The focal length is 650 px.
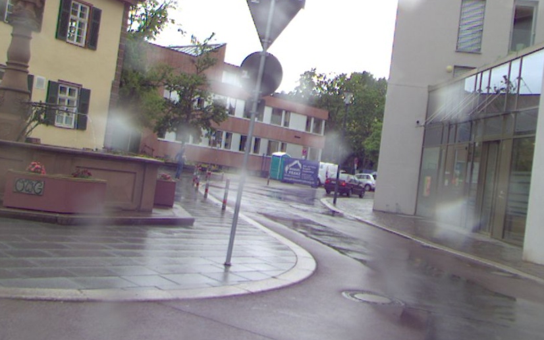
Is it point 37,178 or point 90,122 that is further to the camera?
point 90,122

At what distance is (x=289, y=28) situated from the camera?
8772 millimetres

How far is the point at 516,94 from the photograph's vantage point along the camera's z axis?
1851 centimetres

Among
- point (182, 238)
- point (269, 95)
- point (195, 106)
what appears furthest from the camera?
point (195, 106)

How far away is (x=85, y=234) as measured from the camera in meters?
9.41

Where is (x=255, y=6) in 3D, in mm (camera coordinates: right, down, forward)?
(-221, -2103, 8622)

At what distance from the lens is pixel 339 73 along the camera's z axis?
7888 cm

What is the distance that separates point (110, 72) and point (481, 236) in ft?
50.5

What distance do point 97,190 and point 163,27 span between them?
27.7 meters

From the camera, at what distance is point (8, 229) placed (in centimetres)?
923

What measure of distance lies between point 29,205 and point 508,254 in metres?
11.0

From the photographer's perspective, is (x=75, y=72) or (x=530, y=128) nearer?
(x=530, y=128)

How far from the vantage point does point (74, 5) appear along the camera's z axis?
24419 mm

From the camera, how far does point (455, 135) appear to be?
919 inches

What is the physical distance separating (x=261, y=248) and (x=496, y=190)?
11.6 meters

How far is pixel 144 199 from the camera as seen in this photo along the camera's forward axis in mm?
11940

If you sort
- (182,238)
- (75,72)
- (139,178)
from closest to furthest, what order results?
(182,238) < (139,178) < (75,72)

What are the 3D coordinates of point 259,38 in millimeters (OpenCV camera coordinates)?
(-158, -1671, 8515)

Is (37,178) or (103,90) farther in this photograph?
(103,90)

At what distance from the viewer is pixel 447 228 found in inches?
833

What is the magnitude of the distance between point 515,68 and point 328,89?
5993cm

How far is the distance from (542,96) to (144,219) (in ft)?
31.5

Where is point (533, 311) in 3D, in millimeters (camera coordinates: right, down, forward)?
(5833, 3015, 14624)
